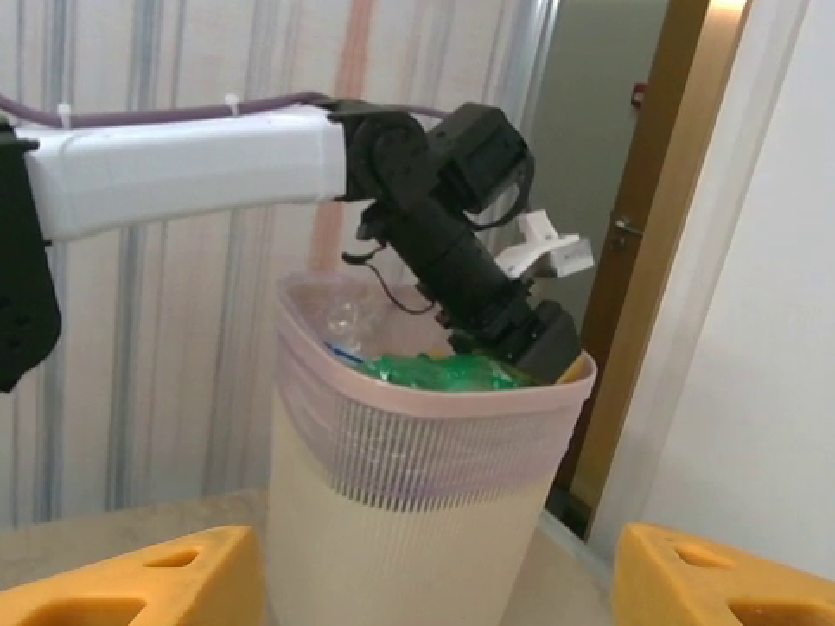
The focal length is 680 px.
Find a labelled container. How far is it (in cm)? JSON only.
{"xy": [408, 491], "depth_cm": 50.6}
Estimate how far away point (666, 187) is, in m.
0.833
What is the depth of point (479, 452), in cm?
49.1
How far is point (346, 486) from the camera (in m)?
0.516
